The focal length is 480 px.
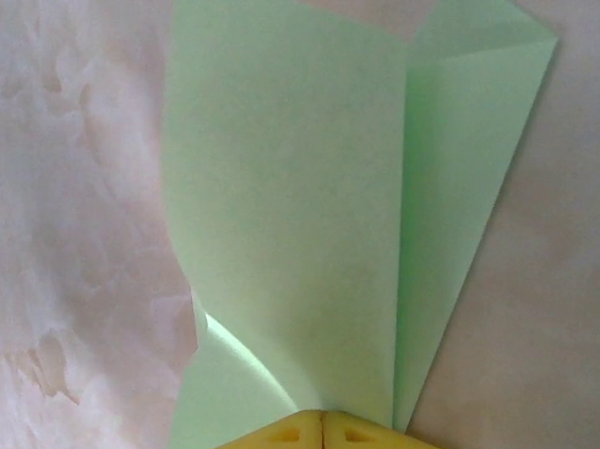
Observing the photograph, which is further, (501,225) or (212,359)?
(212,359)

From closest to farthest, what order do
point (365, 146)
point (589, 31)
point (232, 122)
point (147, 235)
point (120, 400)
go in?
1. point (589, 31)
2. point (365, 146)
3. point (232, 122)
4. point (147, 235)
5. point (120, 400)

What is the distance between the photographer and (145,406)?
142 millimetres

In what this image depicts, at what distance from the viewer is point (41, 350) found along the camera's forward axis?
0.196 metres

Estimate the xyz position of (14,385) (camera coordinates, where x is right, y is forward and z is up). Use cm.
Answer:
(-13.6, 22.8, -7.7)

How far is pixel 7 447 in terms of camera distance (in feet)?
0.830

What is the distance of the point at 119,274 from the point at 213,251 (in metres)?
0.047

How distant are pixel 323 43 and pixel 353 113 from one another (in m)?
0.013

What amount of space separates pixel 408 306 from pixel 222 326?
0.049 meters

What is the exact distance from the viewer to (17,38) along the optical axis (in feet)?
0.548

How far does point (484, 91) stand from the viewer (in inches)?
2.55

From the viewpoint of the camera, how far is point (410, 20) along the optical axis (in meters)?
0.071

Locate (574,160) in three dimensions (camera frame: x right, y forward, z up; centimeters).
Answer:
(3.4, 5.8, 0.8)

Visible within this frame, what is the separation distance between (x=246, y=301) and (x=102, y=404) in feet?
0.309

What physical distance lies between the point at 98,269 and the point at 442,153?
0.386ft

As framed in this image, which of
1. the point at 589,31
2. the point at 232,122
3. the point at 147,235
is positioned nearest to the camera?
the point at 589,31

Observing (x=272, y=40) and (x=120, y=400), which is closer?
(x=272, y=40)

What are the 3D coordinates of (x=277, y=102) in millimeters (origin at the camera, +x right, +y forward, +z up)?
(-4, 88, 22)

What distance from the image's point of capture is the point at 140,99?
0.121 metres

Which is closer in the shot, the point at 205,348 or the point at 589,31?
the point at 589,31

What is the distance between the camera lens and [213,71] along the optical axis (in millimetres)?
100

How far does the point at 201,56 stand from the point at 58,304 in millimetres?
118

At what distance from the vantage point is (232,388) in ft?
0.359
